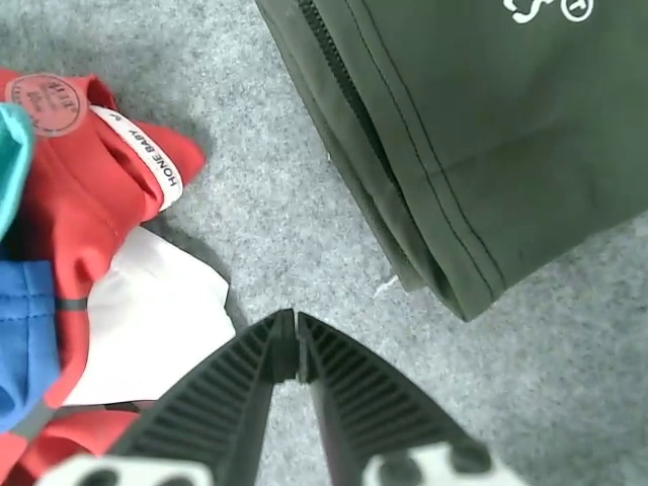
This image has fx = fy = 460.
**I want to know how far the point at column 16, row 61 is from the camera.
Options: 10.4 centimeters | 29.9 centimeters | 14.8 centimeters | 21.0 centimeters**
21.0 centimeters

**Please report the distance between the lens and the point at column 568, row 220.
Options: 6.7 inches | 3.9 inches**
6.7 inches

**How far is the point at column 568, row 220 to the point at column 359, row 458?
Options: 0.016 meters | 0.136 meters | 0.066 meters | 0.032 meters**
0.136 meters

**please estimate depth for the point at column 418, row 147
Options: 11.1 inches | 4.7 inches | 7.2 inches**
7.2 inches

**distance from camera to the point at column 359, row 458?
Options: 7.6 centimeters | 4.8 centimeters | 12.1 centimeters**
7.6 centimeters

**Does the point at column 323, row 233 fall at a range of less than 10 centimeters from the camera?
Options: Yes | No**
No

